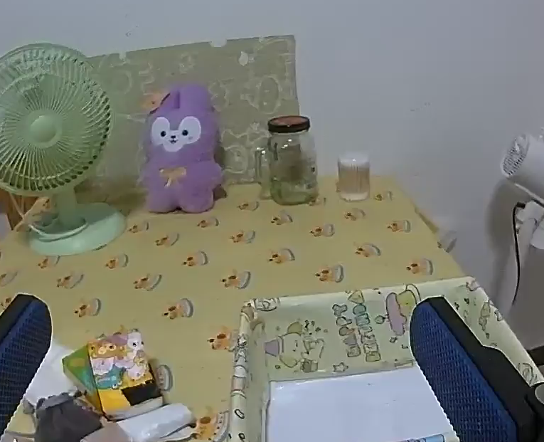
camera proximity the spot at pixel [271, 432] vs the spot at pixel [253, 130] ... The spot at pixel [271, 432].
the spot at pixel [60, 6] range from camera ... 676 millimeters.
distance from camera to the spot at pixel [241, 266] ... 579 millimeters.
nearest to cam (the spot at pixel [356, 101]|the spot at pixel [104, 146]) ... The spot at pixel [104, 146].
Distance (the spot at pixel [271, 432], the spot at pixel [60, 6]) ... 774 millimeters.
sensor-to-spot at pixel [366, 168] distance ... 726 millimeters.
the spot at pixel [104, 146] ↔ the spot at pixel [356, 101] distance ... 467 millimeters.
